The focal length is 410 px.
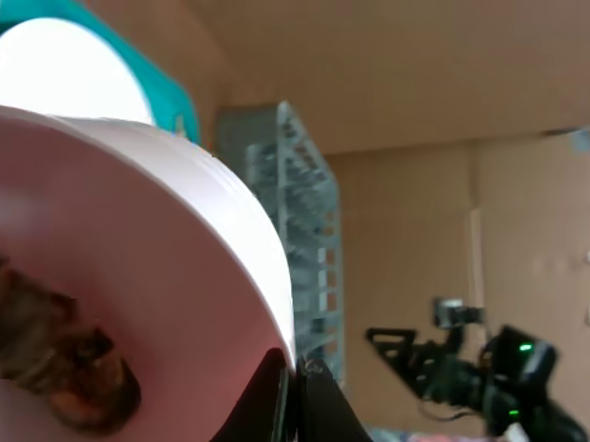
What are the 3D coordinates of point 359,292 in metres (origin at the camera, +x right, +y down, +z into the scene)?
(0.181, 0.201, 1.146)

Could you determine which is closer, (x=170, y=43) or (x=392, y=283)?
(x=170, y=43)

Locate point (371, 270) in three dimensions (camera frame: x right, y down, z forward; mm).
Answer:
(213, 138, 1146)

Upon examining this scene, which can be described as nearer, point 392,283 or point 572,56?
point 572,56

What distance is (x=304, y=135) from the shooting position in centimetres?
72.3

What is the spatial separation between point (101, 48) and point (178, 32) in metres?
0.189

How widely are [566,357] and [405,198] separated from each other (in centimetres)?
55.6

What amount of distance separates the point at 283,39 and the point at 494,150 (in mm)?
723

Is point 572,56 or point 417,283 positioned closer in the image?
point 572,56

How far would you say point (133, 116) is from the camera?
395 mm

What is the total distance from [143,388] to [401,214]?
1071 mm

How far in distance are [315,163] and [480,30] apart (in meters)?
0.370

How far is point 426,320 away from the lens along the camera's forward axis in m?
1.089

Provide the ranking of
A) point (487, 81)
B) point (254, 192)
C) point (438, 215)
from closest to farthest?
point (254, 192), point (487, 81), point (438, 215)

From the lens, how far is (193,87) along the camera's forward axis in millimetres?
547

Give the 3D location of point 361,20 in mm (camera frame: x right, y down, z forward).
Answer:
(99, -299, 611)

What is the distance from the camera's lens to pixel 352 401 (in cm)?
110.3

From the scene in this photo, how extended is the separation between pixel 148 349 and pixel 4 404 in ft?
0.141

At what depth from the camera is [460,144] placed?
112.7 centimetres

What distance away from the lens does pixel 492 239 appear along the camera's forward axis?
3.527 feet

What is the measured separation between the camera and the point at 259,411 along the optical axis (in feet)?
0.211

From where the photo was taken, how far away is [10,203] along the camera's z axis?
113 mm

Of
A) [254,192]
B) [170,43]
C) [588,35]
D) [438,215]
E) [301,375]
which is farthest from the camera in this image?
[438,215]
